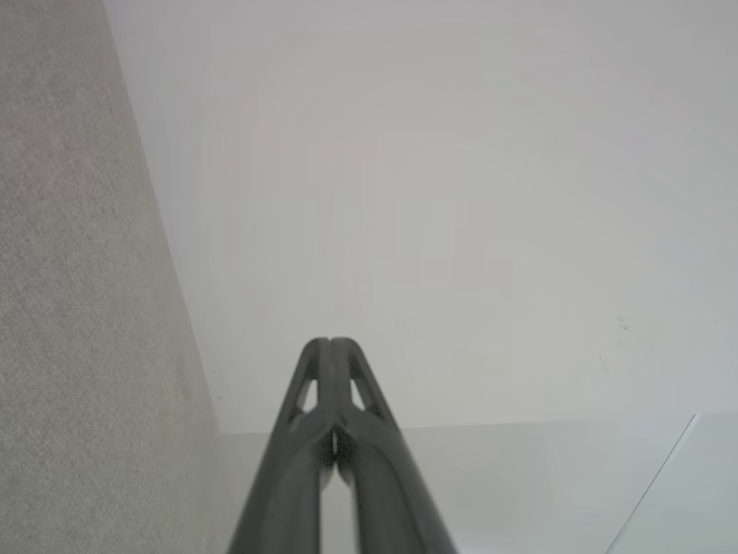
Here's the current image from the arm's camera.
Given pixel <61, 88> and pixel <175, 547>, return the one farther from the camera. pixel <175, 547>
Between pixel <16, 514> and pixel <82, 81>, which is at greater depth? pixel <82, 81>
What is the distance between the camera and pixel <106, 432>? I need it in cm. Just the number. 27.5
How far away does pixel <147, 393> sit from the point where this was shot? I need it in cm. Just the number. 34.5
